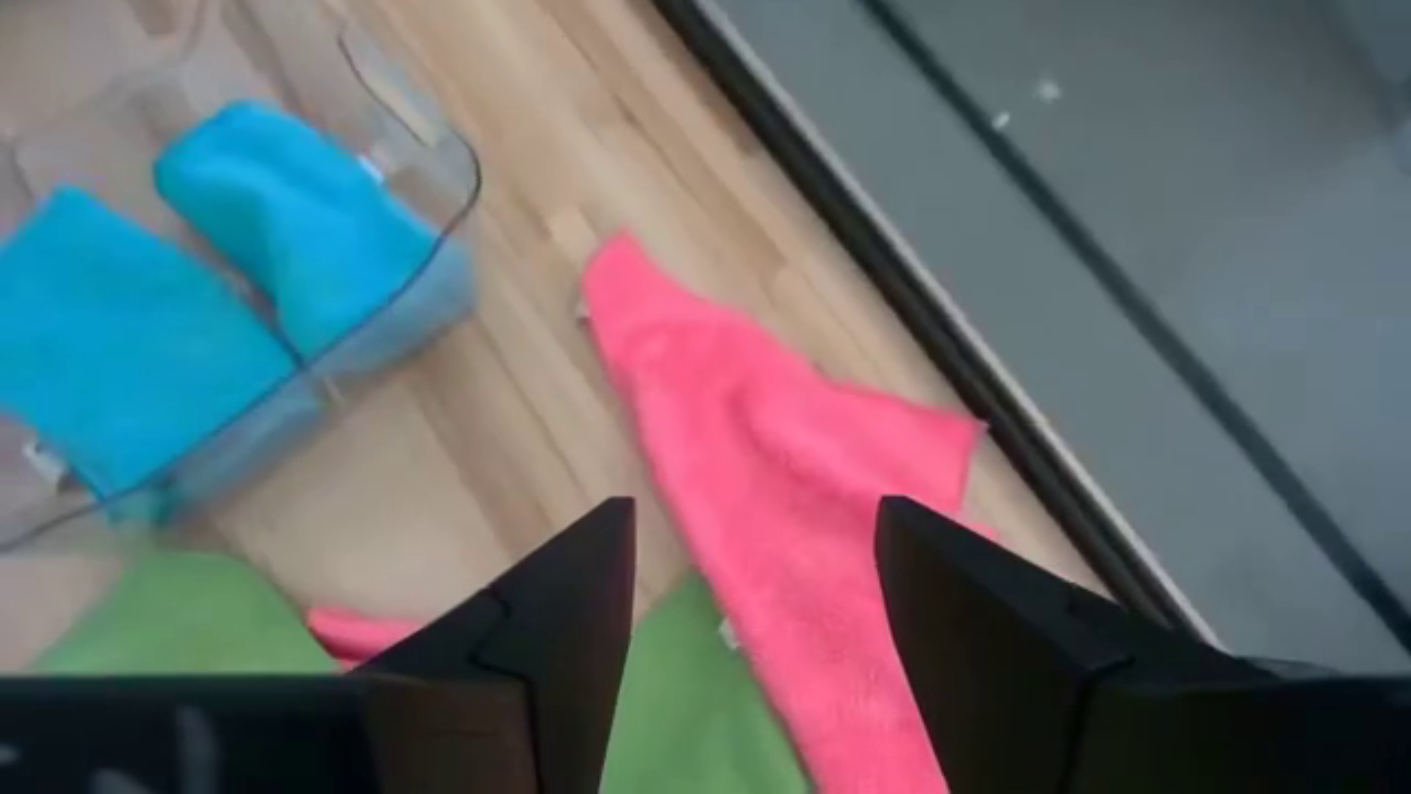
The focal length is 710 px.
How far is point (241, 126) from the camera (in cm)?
36.6
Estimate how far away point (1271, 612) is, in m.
1.393
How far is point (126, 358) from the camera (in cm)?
33.0
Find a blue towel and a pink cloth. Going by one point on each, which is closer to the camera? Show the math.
Blue towel: pixel (261, 184), depth ≈ 35.7 cm
Pink cloth: pixel (781, 448), depth ≈ 39.8 cm
Depths: 35.7 < 39.8
Closer to the camera: blue towel
